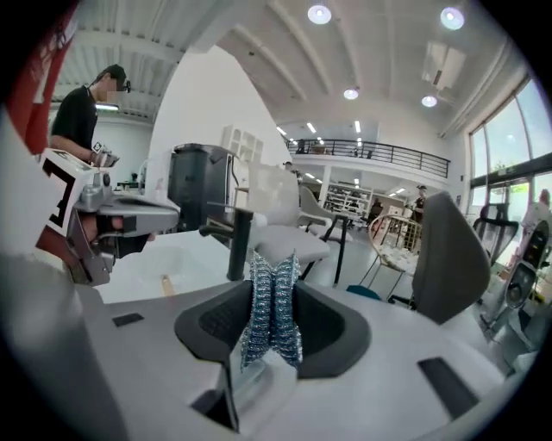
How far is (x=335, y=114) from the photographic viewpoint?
4301mm

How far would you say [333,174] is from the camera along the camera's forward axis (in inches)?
213.23

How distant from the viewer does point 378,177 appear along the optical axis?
4123 mm

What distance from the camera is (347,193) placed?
15.850 feet

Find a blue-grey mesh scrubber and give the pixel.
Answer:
(272, 310)

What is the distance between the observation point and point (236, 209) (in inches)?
10.71

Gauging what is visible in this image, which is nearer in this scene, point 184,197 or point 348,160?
point 184,197

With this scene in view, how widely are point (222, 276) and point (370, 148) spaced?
5935 millimetres

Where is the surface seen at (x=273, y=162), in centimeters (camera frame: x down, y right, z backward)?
(-160.2, -10.3, -345.7)

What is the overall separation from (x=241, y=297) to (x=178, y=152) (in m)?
1.550

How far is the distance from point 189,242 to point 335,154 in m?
5.808

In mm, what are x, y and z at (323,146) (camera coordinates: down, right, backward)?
(-3178, 2019, -5067)

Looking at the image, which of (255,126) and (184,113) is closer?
(184,113)

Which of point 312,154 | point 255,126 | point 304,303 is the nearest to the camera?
point 304,303

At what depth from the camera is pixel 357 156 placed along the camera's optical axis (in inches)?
170.35

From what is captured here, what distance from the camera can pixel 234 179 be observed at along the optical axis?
4.453ft

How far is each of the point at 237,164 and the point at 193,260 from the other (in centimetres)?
127.0

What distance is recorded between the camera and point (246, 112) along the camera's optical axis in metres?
2.310
